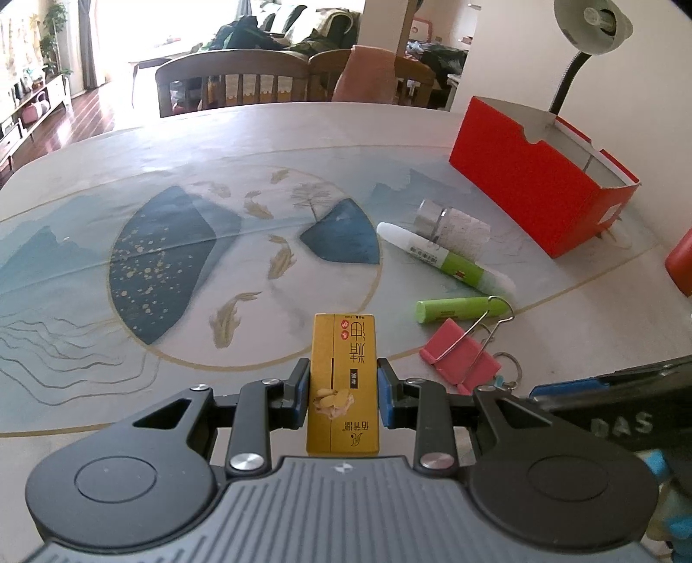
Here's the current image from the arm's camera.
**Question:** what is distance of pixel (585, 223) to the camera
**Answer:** Pixel (585, 223) sits about 29.3 cm away.

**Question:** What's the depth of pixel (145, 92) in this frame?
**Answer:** 220.2 cm from the camera.

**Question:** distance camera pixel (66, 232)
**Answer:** Roughly 23.9 cm from the viewpoint.

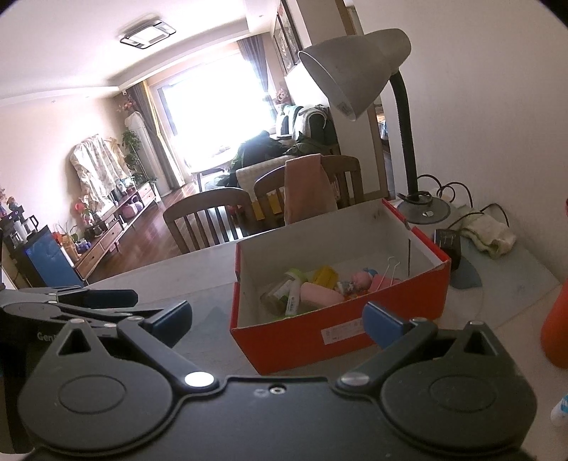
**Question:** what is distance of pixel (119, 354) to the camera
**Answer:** Pixel (119, 354) sits about 7.1 cm away.

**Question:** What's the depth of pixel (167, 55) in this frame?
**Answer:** 307.5 cm from the camera.

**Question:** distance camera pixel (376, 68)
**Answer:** Roughly 28.7 cm from the viewpoint.

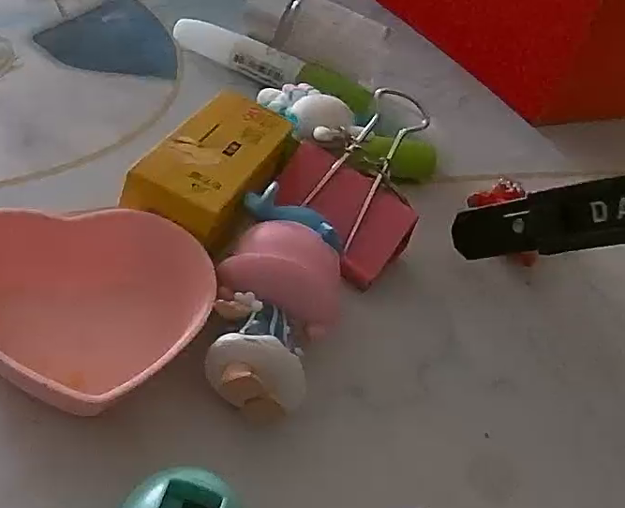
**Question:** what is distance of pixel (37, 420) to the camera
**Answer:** Pixel (37, 420) sits about 16.4 cm away.

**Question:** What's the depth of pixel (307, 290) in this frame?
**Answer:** 19.6 cm from the camera.

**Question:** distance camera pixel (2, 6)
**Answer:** Roughly 31.7 cm from the viewpoint.

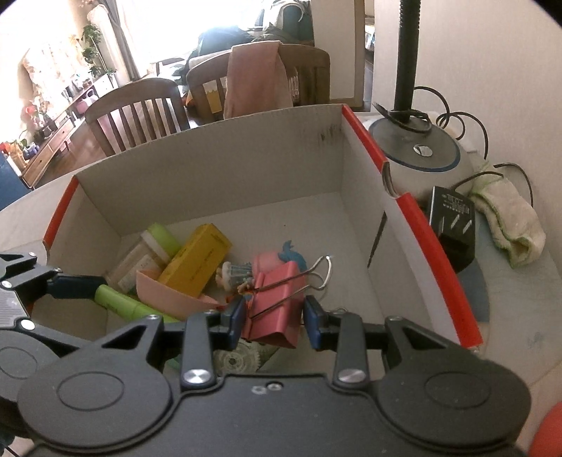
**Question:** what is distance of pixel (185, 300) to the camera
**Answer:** Pixel (185, 300) sits about 17.1 cm away.

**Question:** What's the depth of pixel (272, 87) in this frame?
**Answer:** 72.2 cm from the camera.

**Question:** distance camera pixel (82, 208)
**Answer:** Roughly 21.4 cm from the viewpoint.

